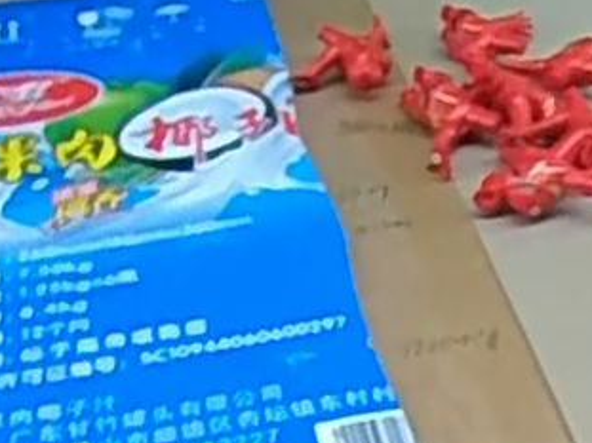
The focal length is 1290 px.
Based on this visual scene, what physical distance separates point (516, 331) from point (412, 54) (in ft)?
0.522

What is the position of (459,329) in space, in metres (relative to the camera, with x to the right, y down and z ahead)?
(0.046, 0.031, 0.362)

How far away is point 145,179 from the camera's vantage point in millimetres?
426

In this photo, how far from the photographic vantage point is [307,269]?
15.12 inches

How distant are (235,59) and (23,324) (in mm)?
148

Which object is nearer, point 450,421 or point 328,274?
point 450,421

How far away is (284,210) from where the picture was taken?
40.8 centimetres

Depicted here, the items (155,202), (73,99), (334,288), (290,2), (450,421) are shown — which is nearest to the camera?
(450,421)

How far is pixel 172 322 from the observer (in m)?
0.369

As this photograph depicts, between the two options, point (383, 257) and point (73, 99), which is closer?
point (383, 257)

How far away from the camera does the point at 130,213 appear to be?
0.410m

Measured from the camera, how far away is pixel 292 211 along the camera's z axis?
40.7 centimetres

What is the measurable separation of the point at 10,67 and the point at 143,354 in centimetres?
16.9

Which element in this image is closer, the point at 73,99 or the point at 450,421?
the point at 450,421

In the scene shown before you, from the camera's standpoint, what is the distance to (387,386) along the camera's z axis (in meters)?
0.341

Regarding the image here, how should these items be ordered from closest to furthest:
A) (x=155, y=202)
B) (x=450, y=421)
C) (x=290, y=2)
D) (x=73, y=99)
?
(x=450, y=421)
(x=155, y=202)
(x=73, y=99)
(x=290, y=2)

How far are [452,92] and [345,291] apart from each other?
9.5 cm

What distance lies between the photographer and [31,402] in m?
0.348

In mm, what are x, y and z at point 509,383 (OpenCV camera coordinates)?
(58, 44, 346)

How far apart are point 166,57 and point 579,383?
8.51 inches

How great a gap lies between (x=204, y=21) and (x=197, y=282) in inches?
6.20

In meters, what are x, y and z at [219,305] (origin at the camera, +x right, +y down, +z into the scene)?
(-0.022, 0.024, 0.372)

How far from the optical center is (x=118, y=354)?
36.1 cm
